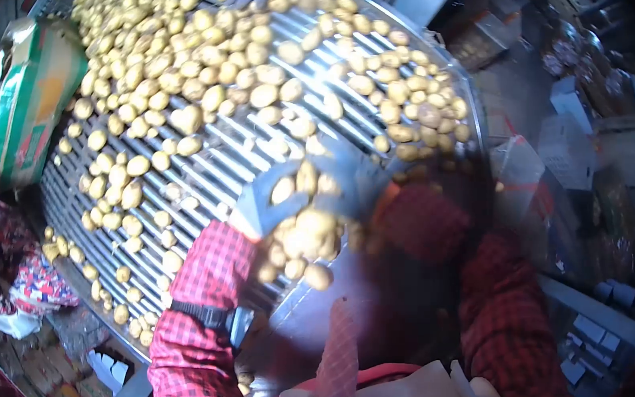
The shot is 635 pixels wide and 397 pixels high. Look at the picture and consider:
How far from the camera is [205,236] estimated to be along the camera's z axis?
33.1cm

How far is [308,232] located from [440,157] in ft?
1.066

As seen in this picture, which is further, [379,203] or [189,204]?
[189,204]

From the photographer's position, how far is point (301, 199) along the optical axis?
0.353 metres

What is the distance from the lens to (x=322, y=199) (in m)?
0.373

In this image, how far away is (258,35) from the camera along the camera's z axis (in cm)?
38.7

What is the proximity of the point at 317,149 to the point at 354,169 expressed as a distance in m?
0.085

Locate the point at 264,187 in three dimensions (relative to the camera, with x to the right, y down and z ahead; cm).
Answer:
(-7.9, -1.7, 35.9)

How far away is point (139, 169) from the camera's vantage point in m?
0.392

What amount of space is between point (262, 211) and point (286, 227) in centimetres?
6.4

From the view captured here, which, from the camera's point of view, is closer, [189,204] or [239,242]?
[239,242]

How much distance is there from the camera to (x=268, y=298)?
463 mm

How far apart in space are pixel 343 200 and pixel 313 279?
0.161m

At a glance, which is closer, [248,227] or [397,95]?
[248,227]

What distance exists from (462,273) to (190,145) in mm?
495

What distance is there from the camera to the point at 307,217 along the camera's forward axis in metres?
0.379

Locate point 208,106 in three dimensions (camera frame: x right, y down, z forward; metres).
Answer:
(-0.195, -0.167, 0.390)

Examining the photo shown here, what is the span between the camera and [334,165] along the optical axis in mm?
378

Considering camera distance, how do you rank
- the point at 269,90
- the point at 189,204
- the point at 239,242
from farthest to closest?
1. the point at 189,204
2. the point at 269,90
3. the point at 239,242

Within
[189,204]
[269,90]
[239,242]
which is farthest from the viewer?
[189,204]

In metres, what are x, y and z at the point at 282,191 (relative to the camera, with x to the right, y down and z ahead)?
(-0.053, -0.010, 0.374)

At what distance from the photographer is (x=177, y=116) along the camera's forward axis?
0.383 m

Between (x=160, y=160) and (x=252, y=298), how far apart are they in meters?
0.332
